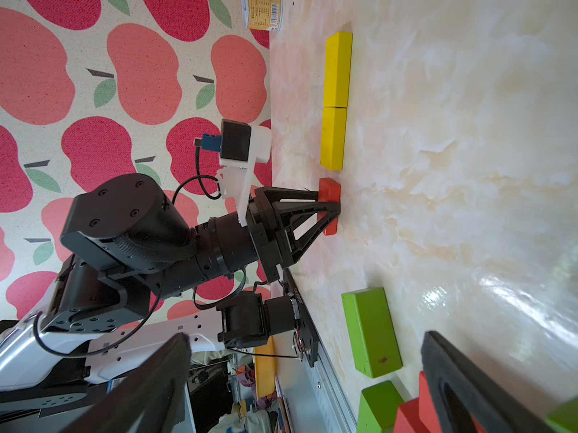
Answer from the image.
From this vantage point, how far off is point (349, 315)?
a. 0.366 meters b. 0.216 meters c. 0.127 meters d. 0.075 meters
b

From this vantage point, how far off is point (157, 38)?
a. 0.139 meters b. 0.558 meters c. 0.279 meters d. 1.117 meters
b

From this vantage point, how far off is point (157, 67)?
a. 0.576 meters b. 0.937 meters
a

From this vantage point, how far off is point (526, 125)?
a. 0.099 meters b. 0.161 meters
a

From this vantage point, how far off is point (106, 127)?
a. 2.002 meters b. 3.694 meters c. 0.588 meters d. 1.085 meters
c

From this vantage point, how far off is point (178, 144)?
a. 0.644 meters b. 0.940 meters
a

